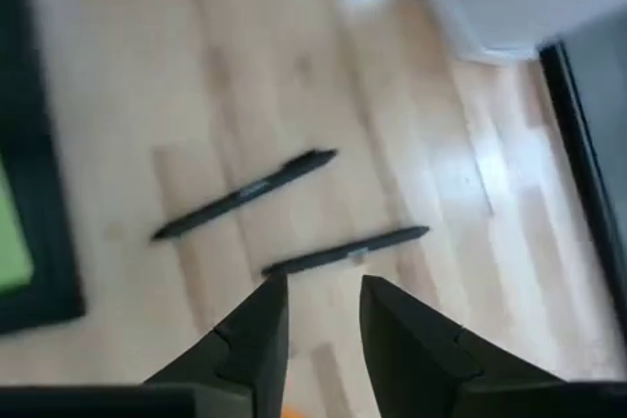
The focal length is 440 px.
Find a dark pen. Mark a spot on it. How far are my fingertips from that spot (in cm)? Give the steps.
Where the fingertips would meet: pixel (333, 296), depth ≈ 10.9 cm
Dark pen: pixel (310, 160), depth ≈ 31.4 cm
Ahead = object depth − fingertip depth = 31.4 − 10.9 = 20.5 cm
Right of the fingertips ≈ 0.3 cm
Down from the fingertips ≈ -6.3 cm
Distance = √(ahead² + right² + down²) = √(20.5² + 0.3² + (-6.3)²) = 21.4 cm
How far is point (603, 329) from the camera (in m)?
0.424
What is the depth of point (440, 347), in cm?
6.8
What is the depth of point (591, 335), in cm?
41.5
